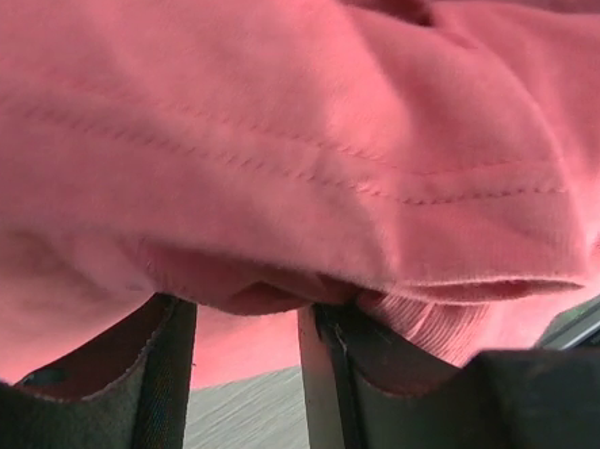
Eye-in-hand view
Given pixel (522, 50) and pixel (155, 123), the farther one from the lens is pixel (522, 50).
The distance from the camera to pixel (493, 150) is 10.3 cm.
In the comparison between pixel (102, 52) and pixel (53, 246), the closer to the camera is pixel (102, 52).
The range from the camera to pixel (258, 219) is 9.5 cm.
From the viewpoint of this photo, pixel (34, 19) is 8.2 cm away.
